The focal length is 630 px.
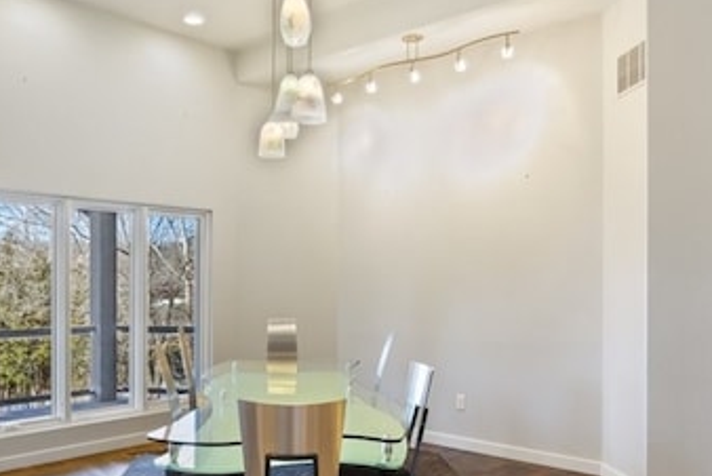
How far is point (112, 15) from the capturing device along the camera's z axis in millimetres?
5147

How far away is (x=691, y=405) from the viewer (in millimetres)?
2866

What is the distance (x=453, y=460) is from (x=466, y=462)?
97 millimetres

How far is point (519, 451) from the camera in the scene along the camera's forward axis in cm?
473

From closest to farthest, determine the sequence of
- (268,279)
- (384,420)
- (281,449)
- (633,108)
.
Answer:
(281,449), (384,420), (633,108), (268,279)

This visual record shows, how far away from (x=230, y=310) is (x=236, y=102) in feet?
6.38

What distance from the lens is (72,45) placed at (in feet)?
16.0

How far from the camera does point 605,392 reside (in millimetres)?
4363

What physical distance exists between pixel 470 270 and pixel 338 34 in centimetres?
215

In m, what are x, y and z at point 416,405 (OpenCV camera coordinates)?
(0.28, 0.81, 2.99)

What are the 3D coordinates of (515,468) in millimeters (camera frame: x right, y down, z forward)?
(1134, 1668, 4494)

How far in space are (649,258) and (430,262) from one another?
7.97 feet

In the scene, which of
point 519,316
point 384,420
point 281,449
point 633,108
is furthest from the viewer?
point 519,316

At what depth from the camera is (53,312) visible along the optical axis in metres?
4.70

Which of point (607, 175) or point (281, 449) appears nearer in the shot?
point (281, 449)

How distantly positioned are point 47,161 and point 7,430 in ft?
6.55

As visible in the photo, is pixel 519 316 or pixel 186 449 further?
pixel 519 316

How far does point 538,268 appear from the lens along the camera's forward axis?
4.79 m

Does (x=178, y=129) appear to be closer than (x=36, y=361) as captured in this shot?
No

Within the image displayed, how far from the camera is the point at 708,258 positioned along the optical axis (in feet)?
9.50

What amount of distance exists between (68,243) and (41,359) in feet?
3.00

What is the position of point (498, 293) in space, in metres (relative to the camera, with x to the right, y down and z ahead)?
(1.09, 0.45, 4.97)

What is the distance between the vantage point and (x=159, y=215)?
5.45 metres
